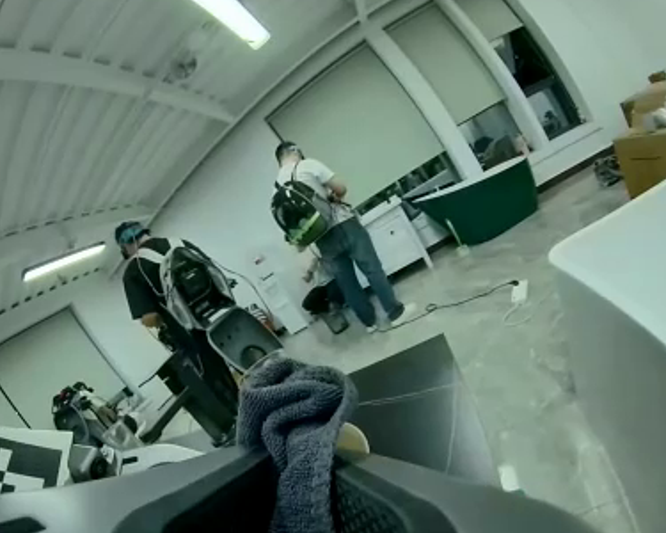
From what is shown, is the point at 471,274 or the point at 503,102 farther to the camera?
the point at 503,102

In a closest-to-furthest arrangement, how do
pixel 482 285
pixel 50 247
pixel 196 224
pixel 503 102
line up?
pixel 482 285 < pixel 50 247 < pixel 503 102 < pixel 196 224

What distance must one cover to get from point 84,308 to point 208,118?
3.588 m

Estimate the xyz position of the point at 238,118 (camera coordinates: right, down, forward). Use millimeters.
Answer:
(-1084, -1852, 3027)

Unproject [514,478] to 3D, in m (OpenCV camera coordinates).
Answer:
(0.633, 0.657, 0.650)

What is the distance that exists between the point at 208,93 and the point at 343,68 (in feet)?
5.307

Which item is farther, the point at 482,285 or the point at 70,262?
the point at 70,262

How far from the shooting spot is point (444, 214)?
2554 millimetres

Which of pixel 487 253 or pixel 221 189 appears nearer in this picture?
pixel 487 253

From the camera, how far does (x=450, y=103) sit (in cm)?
297.2

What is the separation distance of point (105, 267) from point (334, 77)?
477.0 centimetres

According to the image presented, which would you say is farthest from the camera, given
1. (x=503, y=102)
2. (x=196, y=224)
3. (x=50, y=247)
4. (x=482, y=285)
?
(x=196, y=224)

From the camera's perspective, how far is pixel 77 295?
10.628ft

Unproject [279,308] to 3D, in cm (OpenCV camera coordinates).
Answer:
(-68.4, 53.4, 338.3)

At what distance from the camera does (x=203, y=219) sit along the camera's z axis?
3.602 meters

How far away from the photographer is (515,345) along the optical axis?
121.0 cm

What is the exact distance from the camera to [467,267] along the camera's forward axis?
7.617ft

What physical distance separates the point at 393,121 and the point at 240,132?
1920 millimetres

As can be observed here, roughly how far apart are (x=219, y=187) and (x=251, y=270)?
125.6cm

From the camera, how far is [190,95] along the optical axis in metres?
2.308

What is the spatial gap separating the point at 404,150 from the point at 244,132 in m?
2.022

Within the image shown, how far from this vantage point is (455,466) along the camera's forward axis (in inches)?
6.86

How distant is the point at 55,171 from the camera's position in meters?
1.677
